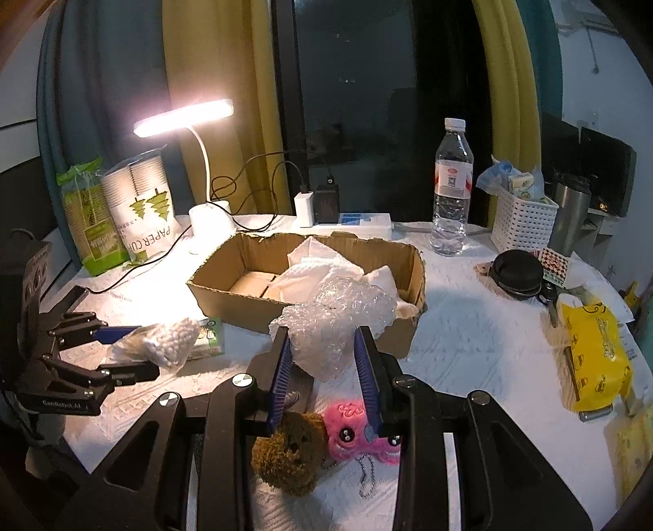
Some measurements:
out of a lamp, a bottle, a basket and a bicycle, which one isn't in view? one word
bicycle
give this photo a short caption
robot grippers at a cluttered, lamp-lit table
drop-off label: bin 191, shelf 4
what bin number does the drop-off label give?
the label says bin 191.
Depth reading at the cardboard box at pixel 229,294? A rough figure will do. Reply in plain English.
25 cm or so.
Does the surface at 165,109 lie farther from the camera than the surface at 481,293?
yes
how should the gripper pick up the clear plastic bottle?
gently around the middle, keeping it upright
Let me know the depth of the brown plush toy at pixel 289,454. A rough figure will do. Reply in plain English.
Around 14 cm.
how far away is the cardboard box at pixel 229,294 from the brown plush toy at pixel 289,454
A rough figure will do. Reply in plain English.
Roughly 17 cm in a straight line.
